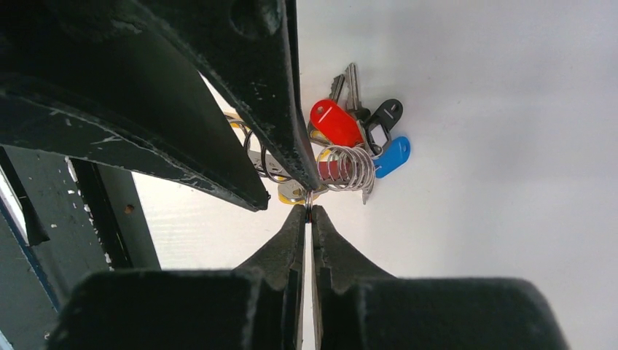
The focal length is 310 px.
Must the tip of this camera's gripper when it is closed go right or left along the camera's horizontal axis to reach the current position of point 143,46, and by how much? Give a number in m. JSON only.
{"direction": "left", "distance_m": 0.041}

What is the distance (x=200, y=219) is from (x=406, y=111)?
19.3cm

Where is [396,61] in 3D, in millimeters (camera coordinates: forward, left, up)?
(225, -61, 82)

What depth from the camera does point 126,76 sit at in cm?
6.9

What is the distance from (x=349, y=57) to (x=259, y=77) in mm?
177

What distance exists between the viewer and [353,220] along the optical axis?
0.935 ft

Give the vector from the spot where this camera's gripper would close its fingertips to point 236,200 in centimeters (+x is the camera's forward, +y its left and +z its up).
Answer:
(-4.0, 2.4, 0.8)

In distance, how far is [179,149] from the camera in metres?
0.080

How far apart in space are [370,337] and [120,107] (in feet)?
0.209

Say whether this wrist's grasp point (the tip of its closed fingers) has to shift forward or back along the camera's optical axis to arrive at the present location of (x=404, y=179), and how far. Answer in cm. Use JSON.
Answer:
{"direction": "forward", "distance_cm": 12.1}

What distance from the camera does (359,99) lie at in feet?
0.771

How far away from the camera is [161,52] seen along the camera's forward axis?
0.286 feet

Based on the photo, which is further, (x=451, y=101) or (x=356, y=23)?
(x=451, y=101)

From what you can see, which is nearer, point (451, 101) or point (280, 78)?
point (280, 78)

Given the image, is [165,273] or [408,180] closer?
[165,273]

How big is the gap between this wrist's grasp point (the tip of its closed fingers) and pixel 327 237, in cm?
5.0

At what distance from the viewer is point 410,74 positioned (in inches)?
9.08

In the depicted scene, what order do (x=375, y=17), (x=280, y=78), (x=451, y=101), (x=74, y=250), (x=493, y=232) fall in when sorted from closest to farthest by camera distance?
(x=280, y=78), (x=375, y=17), (x=451, y=101), (x=74, y=250), (x=493, y=232)

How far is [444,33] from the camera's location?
220mm

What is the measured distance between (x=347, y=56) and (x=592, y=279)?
0.381m

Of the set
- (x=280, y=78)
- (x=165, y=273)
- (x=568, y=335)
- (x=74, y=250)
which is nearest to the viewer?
(x=165, y=273)

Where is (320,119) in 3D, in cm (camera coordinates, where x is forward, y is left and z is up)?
(22.9, -0.6, 4.0)

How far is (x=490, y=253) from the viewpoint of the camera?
0.319m

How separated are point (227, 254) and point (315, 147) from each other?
13.4 centimetres

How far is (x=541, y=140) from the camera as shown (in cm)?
26.6

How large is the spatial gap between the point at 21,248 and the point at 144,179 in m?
0.121

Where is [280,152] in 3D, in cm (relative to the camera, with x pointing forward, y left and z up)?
(8.9, 0.9, 0.7)
